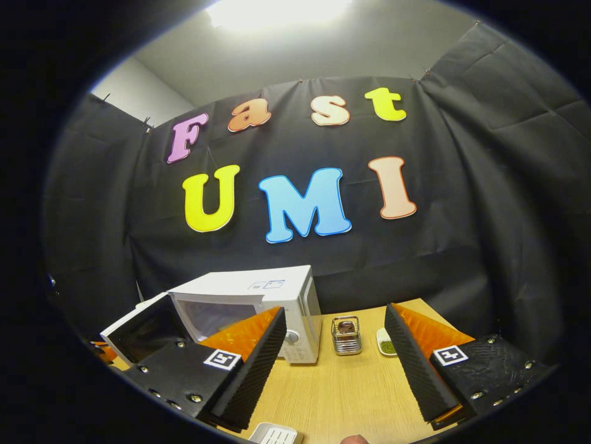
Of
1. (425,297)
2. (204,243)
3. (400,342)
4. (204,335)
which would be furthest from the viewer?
(204,243)

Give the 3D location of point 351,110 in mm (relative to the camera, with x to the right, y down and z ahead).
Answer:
(250, -632, 813)

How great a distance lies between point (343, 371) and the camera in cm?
32.2

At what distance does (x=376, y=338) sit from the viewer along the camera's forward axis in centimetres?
43.3

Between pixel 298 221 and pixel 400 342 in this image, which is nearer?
pixel 400 342

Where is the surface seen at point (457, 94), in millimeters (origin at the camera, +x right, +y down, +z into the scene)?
(700, -702, 499)

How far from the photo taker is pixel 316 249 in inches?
30.10

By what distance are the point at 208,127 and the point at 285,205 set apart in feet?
2.297

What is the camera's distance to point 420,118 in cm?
73.1

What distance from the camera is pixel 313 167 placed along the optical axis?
807mm

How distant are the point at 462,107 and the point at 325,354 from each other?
47.13 inches

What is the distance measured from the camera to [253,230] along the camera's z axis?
0.814m

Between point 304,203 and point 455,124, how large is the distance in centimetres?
84.5

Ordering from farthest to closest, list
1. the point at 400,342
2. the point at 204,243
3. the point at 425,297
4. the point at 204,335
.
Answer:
1. the point at 204,243
2. the point at 425,297
3. the point at 204,335
4. the point at 400,342

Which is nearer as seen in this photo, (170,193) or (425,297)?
(425,297)

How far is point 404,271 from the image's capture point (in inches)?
26.85

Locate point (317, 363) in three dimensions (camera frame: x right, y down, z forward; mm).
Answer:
(34, 397, 373)

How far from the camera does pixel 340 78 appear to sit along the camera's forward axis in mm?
861

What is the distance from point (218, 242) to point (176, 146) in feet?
2.317

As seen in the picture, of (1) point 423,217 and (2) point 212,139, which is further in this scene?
(2) point 212,139

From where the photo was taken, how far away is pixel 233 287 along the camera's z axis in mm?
474

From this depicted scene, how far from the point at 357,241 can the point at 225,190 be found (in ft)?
2.048

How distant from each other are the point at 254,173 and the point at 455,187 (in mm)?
888
